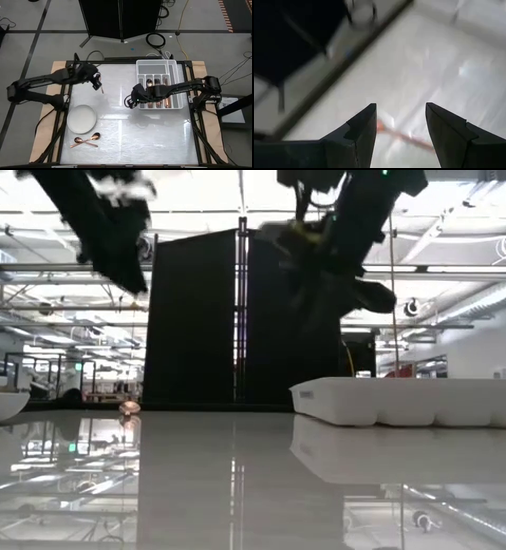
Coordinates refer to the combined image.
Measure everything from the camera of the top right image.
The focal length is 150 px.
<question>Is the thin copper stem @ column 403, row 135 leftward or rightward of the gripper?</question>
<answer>right</answer>
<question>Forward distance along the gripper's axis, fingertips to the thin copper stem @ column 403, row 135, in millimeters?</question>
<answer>134</answer>
